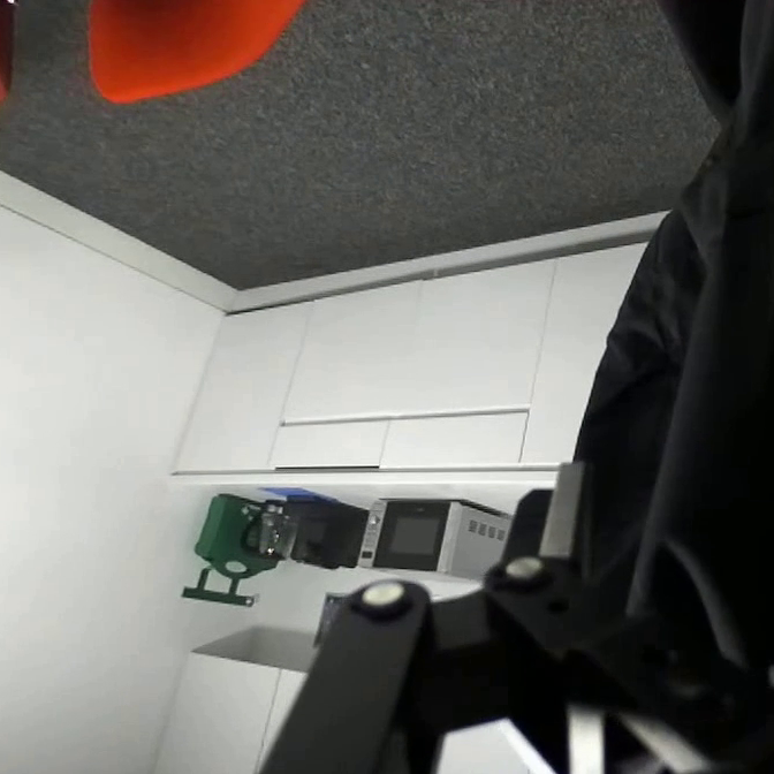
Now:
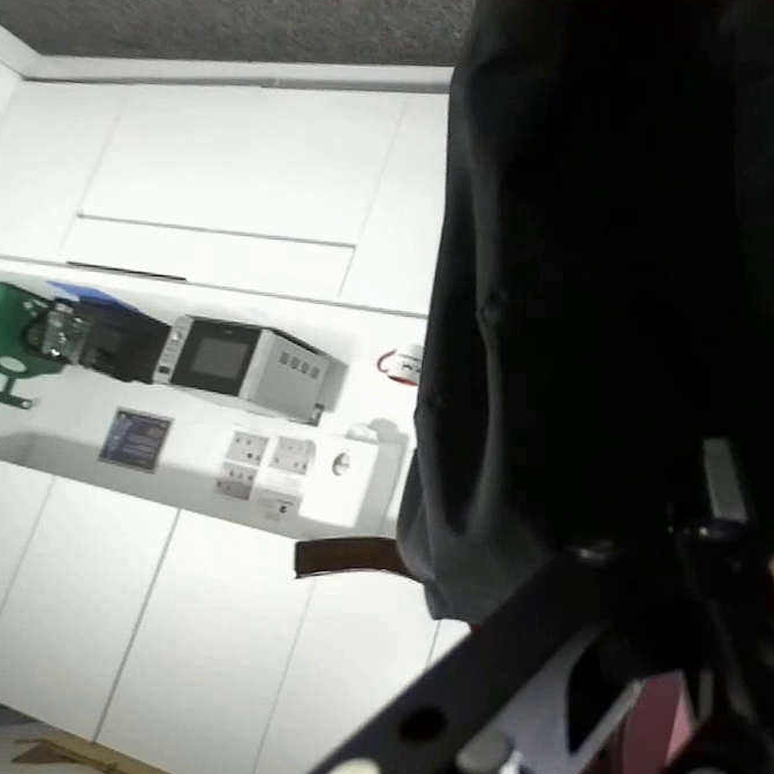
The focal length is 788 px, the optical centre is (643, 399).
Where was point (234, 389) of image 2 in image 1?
[432, 565]
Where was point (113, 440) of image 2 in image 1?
[325, 625]
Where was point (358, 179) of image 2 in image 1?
[521, 345]
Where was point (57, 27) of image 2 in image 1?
[250, 264]
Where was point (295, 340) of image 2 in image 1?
[481, 507]
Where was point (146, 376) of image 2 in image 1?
[351, 562]
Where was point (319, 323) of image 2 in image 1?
[502, 487]
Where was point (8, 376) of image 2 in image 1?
[232, 578]
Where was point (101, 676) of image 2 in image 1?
out of view
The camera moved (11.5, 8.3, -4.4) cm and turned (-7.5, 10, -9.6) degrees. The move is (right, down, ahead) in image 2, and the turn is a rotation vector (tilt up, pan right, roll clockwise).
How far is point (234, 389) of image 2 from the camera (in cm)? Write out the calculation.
Match in image 1: (432, 565)
Lens distortion: small
With the camera's turn undone = (432, 565) rotated by (7.5, -10, 9.6) degrees = (263, 416)
Shift in x = 263 - 234 = 29 px
Pixels from centre = 263 - 643 = -380 px
Depth = (focal length * move right - pixels from centre * move ahead) / shift = (788 * 11.5 - (-380) * (-4.4)) / 29 = (9062 - 1672) / 29 = 7390 / 29 = 254.8 cm
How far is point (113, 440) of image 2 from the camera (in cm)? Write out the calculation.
Match in image 1: (325, 625)
Lens distortion: small
With the camera's turn undone = (325, 625) rotated by (7.5, -10, 9.6) degrees = (134, 462)
Shift in y = 462 - 440 = 22 px
Pixels from centre = 462 - 399 = 63 px
Depth = (focal length * move down - pixels from centre * move ahead) / shift = (788 * 8.3 - 63 * (-4.4)) / 22 = (6540.4 - (-277.2)) / 22 = 6817.6 / 22 = 309.9 cm
